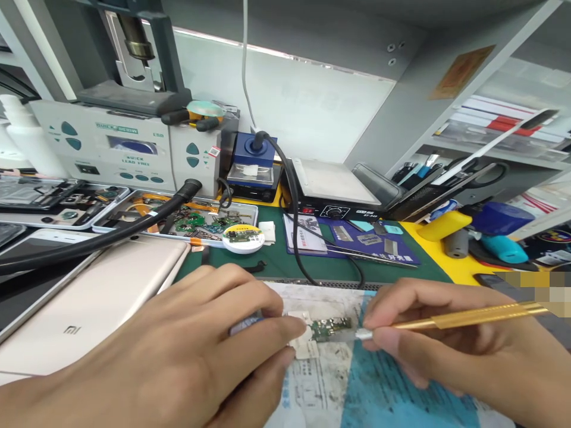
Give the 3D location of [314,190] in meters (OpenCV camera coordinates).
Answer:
(0.043, -0.048, 0.301)

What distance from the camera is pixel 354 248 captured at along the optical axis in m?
0.282

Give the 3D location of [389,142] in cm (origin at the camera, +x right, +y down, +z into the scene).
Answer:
(19.3, -17.8, 37.7)

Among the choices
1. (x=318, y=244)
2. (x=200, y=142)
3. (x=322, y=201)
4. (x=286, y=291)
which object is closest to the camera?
(x=286, y=291)

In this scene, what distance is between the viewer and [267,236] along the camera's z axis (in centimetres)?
25.2

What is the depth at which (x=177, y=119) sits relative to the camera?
193 mm

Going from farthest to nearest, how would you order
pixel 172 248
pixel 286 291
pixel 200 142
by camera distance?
pixel 200 142 → pixel 172 248 → pixel 286 291

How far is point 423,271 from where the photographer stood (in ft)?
0.913

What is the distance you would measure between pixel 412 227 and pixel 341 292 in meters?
0.279

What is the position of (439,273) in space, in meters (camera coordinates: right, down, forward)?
(0.212, 0.109, 0.286)

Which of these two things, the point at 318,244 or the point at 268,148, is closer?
the point at 318,244

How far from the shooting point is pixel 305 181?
0.324 metres

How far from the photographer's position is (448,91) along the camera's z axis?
11.19 inches

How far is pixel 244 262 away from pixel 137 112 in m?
0.248

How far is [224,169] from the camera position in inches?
11.22

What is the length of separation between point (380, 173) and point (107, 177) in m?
0.443

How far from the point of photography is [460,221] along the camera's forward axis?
0.321m

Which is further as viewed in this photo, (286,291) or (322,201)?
(322,201)

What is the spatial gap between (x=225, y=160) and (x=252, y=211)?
0.120 metres

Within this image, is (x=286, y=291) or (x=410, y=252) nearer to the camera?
(x=286, y=291)

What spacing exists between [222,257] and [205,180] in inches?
5.39

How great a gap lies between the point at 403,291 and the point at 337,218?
0.188 meters

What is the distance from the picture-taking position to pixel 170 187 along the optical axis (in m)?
0.250
